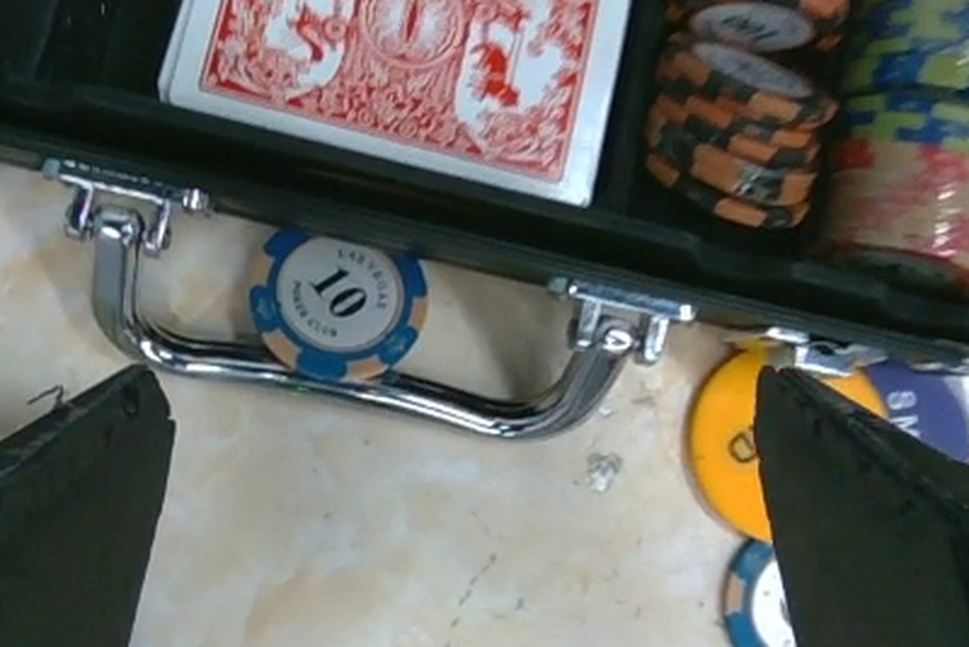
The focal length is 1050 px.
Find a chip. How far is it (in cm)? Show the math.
Pixel: (340, 294)
Endpoints: (250, 290), (420, 331)
Apparent span = √((420 - 250)² + (331 - 290)²) = 175 px
Physical span ≈ 3.8 cm
Depth = focal length · physical span / apparent span = 1050 · 3.8 / 175 = 22.8 cm
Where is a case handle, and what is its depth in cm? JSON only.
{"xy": [124, 228], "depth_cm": 20.4}
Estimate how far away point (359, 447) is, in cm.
23.8
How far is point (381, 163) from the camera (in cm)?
20.3
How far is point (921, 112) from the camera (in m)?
0.23
